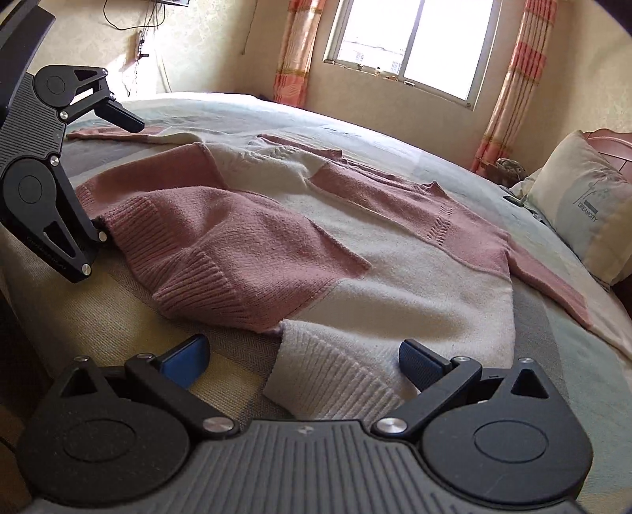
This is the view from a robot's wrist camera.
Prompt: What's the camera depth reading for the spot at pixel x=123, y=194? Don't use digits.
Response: Two hundred twenty-eight millimetres

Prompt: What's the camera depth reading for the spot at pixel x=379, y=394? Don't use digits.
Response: One hundred nine millimetres

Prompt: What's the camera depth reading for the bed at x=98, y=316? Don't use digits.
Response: One hundred thirty-seven millimetres

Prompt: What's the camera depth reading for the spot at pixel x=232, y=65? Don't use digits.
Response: Two thousand one hundred twelve millimetres

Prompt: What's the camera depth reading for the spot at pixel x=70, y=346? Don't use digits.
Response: One hundred eighteen millimetres

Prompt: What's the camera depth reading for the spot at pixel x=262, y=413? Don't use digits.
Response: One hundred twenty-one millimetres

